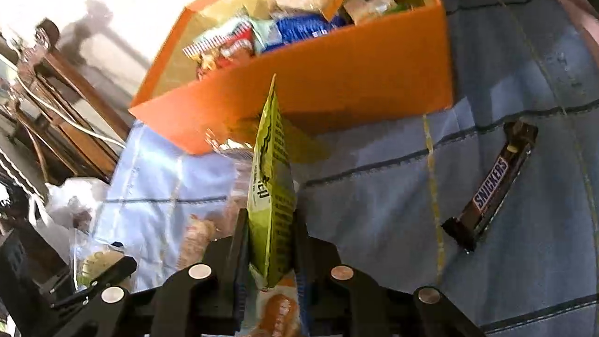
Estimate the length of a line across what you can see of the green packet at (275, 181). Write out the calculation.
Actual size ≈ 1.7 cm
Edge pixels: (250, 181), (292, 181)
Size in pixels = 292 − 250 = 42 px
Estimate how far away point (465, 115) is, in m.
0.210
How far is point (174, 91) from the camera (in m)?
0.259
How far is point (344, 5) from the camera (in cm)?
28.2
